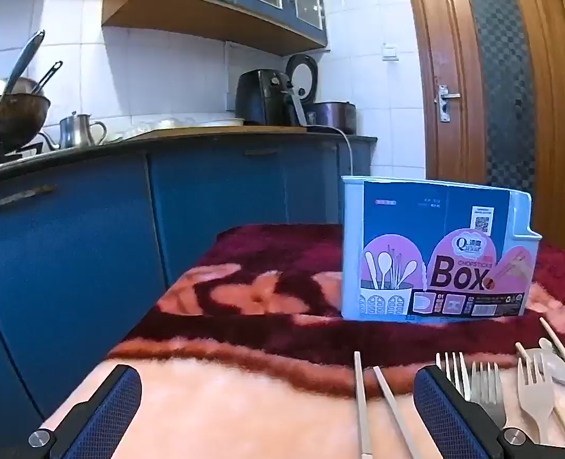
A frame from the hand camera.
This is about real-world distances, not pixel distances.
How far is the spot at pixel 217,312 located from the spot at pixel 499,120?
58.6 inches
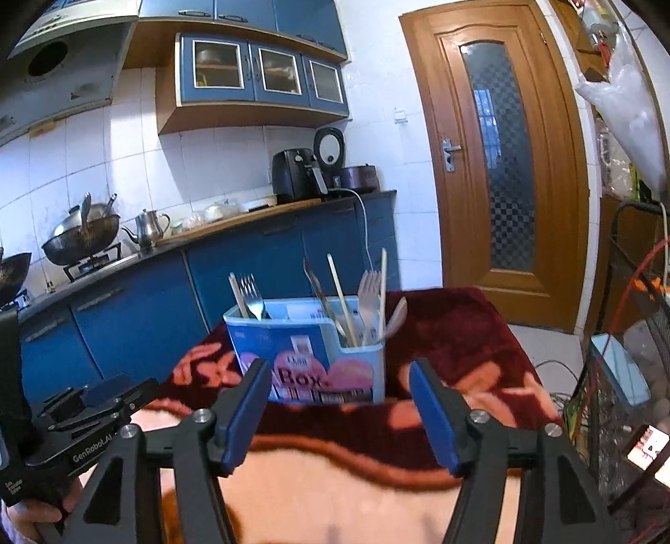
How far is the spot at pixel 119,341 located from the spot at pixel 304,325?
25.0 inches
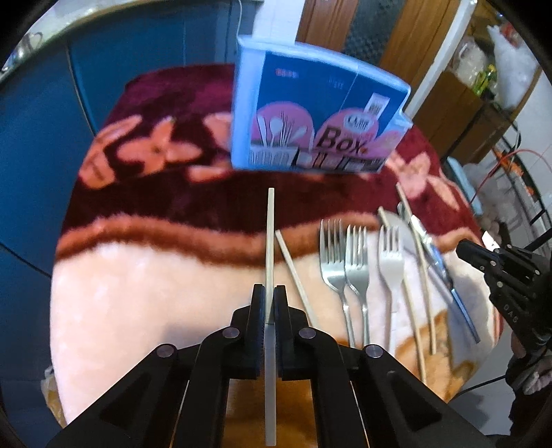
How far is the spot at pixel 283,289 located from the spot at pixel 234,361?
2.2 inches
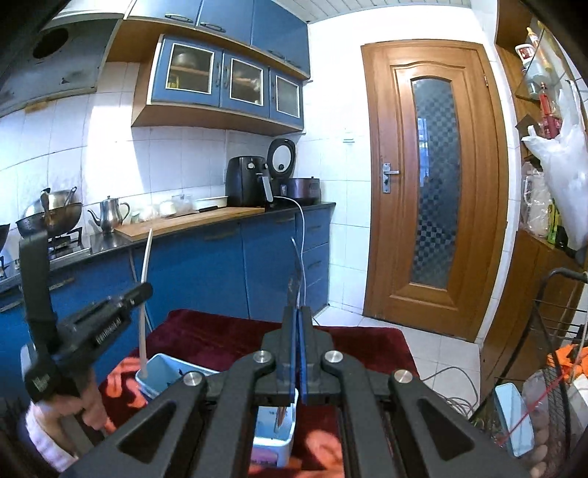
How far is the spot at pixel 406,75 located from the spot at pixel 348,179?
32.5 inches
